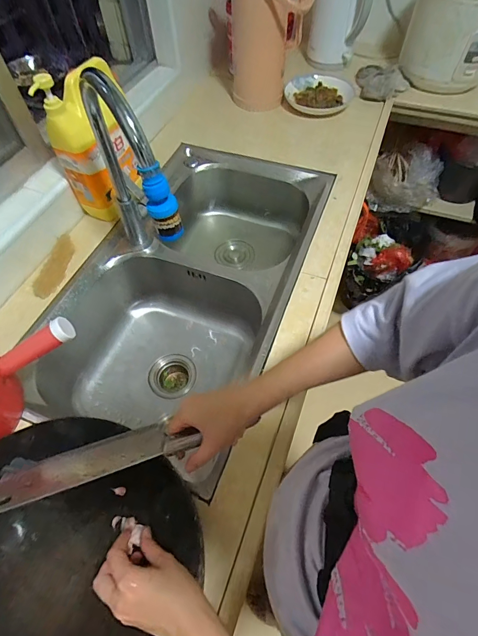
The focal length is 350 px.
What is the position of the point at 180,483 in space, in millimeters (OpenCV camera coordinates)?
(-81, 227, 482)

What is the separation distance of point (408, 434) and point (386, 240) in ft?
4.108

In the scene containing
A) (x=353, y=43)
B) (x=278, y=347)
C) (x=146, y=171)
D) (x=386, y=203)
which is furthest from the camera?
(x=386, y=203)

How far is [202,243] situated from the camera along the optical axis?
1.033m

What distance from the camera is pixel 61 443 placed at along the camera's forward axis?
0.502 metres

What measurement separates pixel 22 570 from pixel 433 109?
4.430 ft

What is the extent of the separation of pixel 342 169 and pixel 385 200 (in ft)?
0.982

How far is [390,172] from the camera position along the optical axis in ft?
4.176

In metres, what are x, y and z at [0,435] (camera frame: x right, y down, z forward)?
(-0.364, 0.180, 0.534)

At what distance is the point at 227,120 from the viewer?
1124mm

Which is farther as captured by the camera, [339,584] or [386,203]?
[386,203]

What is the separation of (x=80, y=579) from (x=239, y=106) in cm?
116.7

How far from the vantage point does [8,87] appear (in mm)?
629

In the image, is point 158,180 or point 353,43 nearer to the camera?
point 158,180

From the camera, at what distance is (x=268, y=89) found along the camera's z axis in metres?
1.007

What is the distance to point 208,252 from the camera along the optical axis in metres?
1.041

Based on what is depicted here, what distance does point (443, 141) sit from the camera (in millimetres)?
1104

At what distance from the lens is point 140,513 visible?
45.4 cm

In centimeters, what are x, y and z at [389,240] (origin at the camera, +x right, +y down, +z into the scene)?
(57.2, -29.3, 132.7)

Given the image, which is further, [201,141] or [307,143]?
[201,141]

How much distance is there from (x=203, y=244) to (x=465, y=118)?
833 mm

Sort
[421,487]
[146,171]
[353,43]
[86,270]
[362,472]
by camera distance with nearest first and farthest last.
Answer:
[421,487] < [362,472] < [146,171] < [86,270] < [353,43]

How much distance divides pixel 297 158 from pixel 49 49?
0.808 metres
